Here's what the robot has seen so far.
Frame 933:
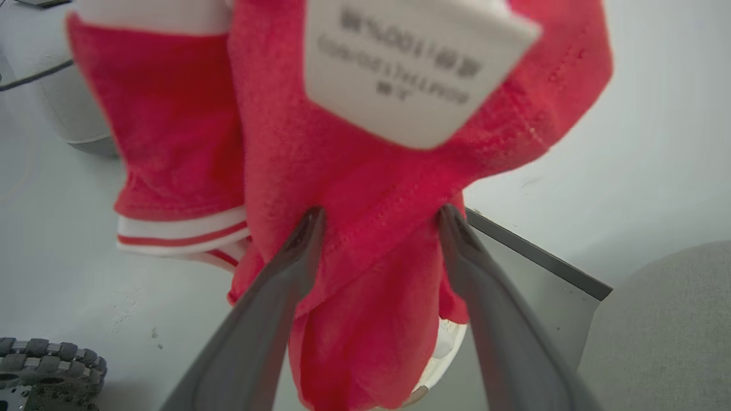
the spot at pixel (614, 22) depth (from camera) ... 0.37 m
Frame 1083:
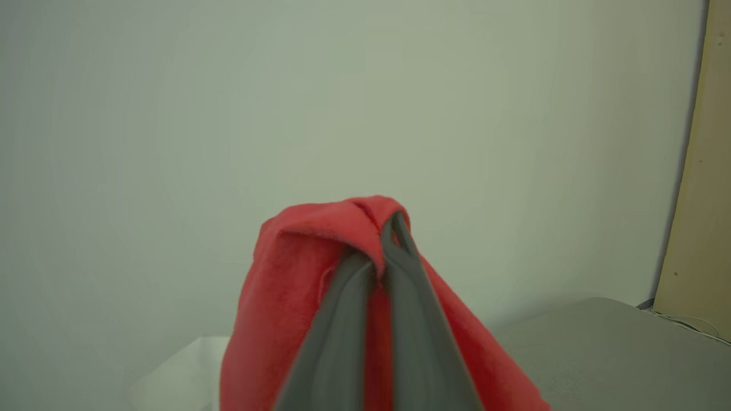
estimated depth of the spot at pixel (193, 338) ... 0.48 m
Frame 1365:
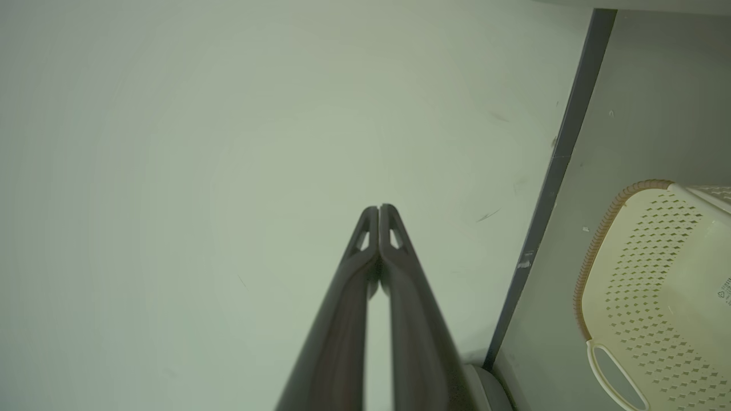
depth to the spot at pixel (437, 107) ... 0.56 m
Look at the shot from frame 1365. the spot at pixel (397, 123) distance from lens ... 0.56 m
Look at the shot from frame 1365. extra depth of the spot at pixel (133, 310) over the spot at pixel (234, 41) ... 0.15 m
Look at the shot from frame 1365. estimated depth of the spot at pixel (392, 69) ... 0.52 m
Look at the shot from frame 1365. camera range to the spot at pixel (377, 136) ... 0.56 m
